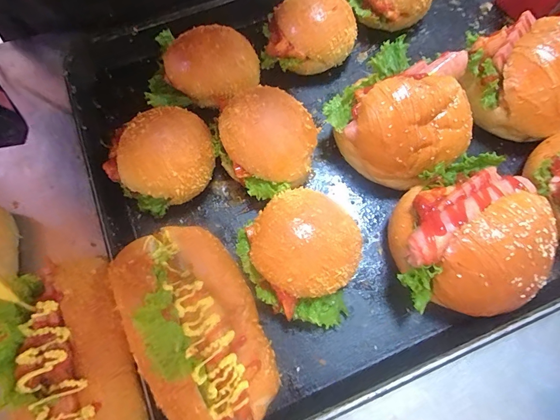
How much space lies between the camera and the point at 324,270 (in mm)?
235

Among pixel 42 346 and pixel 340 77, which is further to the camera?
pixel 340 77

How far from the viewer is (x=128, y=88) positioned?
35.3 centimetres

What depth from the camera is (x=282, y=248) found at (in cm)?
23.7

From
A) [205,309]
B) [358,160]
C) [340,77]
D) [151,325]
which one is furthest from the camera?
[340,77]

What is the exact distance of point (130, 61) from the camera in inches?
14.17

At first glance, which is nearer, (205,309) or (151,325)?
(151,325)

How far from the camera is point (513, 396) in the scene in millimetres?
258

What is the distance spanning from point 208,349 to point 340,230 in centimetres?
12.5

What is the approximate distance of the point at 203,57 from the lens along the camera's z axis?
0.296m

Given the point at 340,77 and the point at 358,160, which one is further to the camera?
the point at 340,77

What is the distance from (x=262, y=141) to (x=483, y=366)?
0.253 m

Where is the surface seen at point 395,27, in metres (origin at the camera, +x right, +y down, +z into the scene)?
(0.125, -0.198, 0.353)

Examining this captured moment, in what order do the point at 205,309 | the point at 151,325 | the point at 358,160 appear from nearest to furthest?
the point at 151,325 → the point at 205,309 → the point at 358,160

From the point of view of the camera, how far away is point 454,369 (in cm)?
25.8

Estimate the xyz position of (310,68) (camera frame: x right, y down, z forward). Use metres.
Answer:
(0.032, -0.145, 0.334)

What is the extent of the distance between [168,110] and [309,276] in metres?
0.184

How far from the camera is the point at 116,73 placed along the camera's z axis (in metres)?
0.355

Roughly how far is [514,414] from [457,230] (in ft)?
0.527

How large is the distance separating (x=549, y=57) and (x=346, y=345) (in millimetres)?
285

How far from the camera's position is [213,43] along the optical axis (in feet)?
0.973

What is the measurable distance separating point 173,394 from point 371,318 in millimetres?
161

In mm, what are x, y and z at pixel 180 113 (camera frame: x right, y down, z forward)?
(-86, -84, 285)
